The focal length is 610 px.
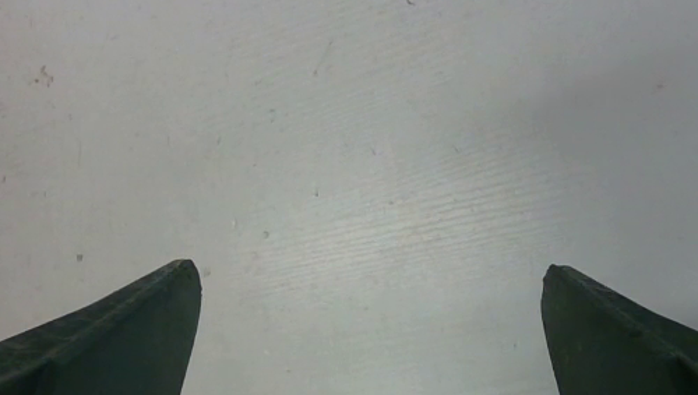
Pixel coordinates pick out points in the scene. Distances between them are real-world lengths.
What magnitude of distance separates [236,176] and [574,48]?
197 millimetres

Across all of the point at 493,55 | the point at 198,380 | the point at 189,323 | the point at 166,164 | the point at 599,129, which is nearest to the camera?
the point at 189,323

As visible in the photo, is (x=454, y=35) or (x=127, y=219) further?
(x=127, y=219)

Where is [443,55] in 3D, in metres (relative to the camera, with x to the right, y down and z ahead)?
(0.051, -0.076, 0.320)

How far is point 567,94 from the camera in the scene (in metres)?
0.295

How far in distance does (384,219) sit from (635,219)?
124 mm

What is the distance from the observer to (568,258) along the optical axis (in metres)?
0.286

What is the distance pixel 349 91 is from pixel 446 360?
0.153 meters

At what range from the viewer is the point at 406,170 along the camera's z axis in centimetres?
32.0

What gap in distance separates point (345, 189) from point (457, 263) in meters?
0.073

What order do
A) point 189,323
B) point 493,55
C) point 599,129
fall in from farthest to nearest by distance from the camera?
point 493,55 → point 599,129 → point 189,323

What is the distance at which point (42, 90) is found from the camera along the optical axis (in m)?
0.416

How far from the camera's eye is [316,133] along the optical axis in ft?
1.119

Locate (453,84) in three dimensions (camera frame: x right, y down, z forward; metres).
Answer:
(0.055, -0.059, 0.317)

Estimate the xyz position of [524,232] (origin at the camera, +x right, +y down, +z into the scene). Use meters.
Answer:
(0.087, 0.017, 0.295)

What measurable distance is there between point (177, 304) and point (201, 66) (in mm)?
266

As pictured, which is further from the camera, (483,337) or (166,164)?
(166,164)

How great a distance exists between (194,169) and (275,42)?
89 millimetres

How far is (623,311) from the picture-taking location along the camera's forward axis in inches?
4.16

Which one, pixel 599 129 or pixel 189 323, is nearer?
pixel 189 323

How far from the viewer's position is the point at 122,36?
39.8 cm

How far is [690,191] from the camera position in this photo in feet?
0.887

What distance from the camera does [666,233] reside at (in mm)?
272
